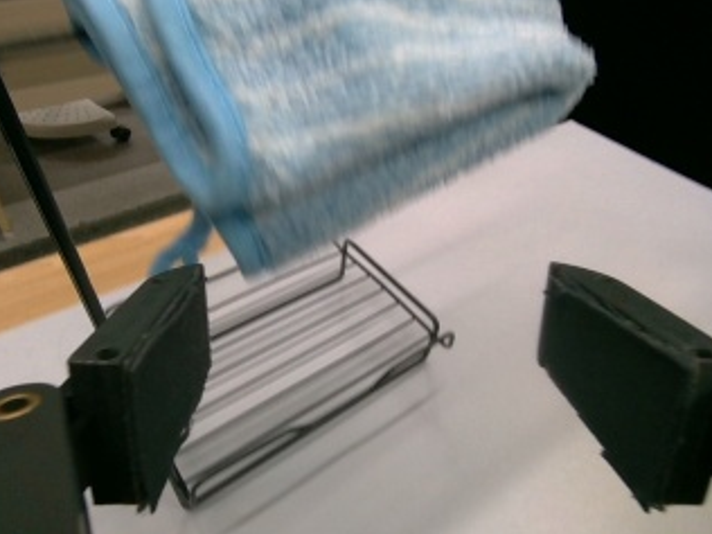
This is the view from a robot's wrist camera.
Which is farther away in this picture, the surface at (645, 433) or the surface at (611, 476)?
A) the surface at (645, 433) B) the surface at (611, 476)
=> B)
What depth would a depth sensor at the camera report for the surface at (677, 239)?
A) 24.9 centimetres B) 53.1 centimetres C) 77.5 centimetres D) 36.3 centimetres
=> B)
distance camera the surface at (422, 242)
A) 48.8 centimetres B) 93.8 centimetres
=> A)
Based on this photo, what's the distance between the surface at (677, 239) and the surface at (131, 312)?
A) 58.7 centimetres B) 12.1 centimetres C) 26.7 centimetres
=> A)
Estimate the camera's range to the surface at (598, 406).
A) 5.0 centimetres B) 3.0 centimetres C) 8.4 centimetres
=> C)
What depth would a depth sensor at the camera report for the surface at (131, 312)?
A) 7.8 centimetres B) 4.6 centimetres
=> A)
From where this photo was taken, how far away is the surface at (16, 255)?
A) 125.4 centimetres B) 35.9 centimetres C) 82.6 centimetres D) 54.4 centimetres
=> A)
